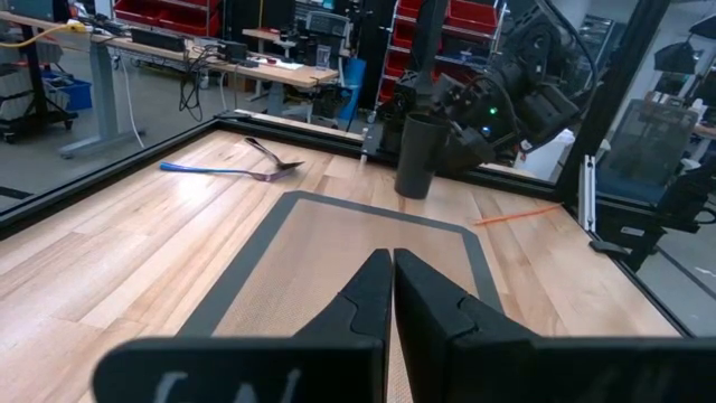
Depth estimate for point (433,251), please. Round it.
48cm.
Find an upright dark cup. Give the pixel, then the depth in centimeters.
(416,157), 59cm
